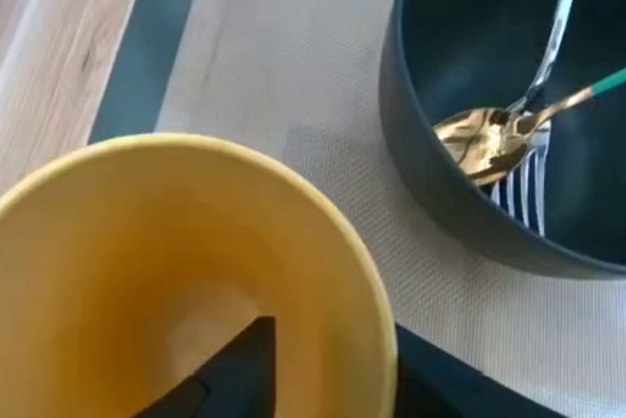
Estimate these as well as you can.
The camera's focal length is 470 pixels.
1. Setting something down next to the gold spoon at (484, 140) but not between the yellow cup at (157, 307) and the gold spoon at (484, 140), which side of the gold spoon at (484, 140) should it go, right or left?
right
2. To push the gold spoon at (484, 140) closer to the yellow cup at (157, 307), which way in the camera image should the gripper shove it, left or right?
left
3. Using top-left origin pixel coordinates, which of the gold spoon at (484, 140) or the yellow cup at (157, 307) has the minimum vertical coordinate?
the gold spoon
